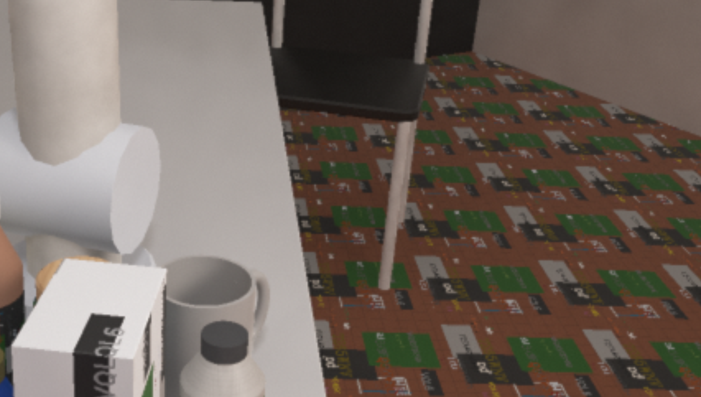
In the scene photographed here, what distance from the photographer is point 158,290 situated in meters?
0.514

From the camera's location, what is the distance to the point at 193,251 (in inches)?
35.45

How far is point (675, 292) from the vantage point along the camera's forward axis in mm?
2423

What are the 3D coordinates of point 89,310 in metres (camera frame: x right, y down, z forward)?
(-0.140, 0.060, 0.486)

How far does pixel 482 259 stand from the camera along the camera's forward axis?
2.476 m

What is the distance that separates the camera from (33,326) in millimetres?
466

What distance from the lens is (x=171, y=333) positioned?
0.641 m

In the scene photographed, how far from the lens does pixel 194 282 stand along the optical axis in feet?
2.298

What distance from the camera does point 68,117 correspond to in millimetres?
683

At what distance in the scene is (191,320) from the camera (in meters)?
0.632

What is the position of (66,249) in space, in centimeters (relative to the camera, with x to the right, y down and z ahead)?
(-23.1, 4.2, 73.4)
